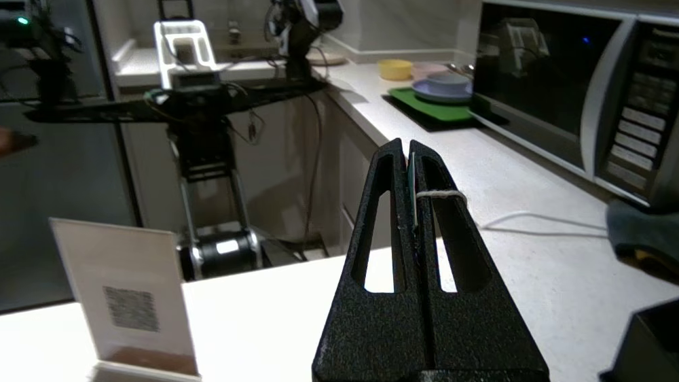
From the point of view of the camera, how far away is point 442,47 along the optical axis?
161.8cm

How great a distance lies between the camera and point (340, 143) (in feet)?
4.532

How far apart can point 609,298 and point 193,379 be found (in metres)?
0.443

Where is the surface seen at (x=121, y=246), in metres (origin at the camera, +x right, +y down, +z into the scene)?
(-0.166, 0.042, 0.350)

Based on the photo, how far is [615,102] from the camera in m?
0.606

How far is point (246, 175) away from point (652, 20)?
1.434m

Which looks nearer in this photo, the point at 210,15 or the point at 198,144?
the point at 198,144

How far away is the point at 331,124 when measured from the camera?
1.455 m

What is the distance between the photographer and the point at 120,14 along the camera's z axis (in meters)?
1.723

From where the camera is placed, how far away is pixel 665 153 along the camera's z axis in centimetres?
55.5

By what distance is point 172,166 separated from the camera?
1.714 meters

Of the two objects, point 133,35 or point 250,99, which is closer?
point 250,99

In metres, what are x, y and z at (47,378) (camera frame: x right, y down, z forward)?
(-0.257, 0.166, 0.410)

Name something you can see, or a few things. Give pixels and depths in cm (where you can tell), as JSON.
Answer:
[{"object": "string", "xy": [440, 194]}, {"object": "sign card", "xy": [123, 296], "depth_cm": 37.5}]

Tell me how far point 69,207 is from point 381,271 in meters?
1.532

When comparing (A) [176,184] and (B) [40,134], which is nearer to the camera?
(B) [40,134]

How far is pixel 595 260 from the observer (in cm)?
54.4

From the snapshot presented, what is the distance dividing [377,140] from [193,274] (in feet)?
2.119
